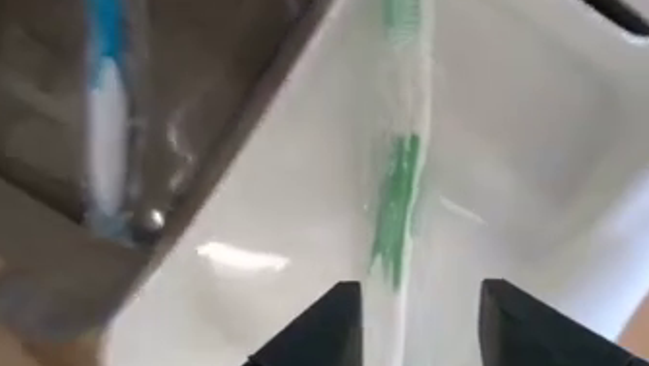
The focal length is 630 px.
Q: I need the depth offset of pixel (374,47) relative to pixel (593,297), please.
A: 40 mm
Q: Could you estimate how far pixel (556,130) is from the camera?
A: 261 mm
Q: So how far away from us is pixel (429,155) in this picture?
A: 264 mm
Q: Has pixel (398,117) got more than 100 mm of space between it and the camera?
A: yes
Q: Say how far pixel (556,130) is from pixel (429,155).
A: 56 mm
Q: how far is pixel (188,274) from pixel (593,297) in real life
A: 162 mm
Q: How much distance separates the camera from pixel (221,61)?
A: 262 mm
